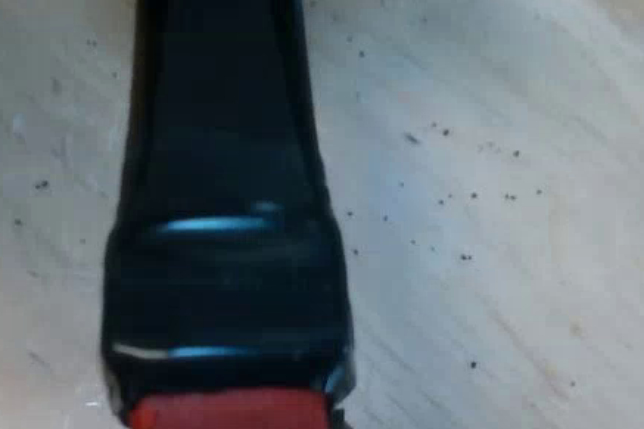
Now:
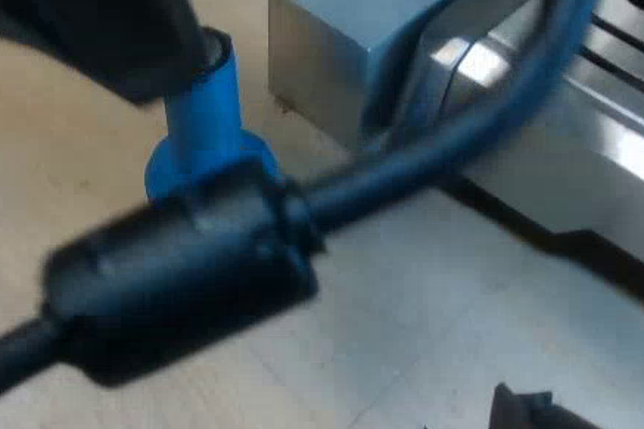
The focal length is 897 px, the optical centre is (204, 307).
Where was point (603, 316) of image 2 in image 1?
out of view
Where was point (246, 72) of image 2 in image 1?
out of view
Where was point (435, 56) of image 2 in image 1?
out of view
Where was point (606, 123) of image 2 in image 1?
out of view
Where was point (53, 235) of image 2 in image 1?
out of view
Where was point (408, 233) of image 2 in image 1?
out of view
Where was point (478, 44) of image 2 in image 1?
out of view
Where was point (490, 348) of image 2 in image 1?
out of view
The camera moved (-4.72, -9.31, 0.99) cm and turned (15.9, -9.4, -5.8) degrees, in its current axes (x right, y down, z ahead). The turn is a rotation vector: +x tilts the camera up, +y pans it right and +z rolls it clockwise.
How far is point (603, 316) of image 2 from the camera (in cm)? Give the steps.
Same point in image 1: out of view, so can't triangulate
Estimated depth ≈ 31.4 cm
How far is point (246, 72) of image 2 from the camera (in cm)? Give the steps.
Same point in image 1: out of view, so can't triangulate
Estimated depth ≈ 39.1 cm
